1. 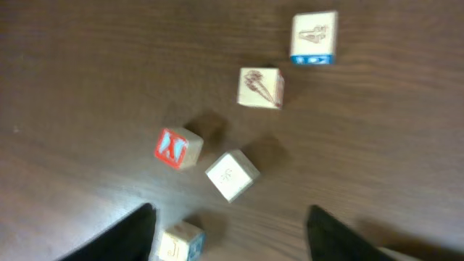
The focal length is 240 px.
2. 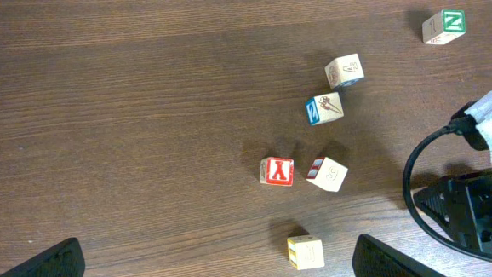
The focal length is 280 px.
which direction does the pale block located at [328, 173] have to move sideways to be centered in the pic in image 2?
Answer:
left
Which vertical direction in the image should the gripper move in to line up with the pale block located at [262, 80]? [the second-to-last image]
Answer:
up
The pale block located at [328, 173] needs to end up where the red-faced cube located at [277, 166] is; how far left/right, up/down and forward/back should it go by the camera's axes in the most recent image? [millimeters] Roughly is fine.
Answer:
left 60 mm, up 8 mm, back 4 mm
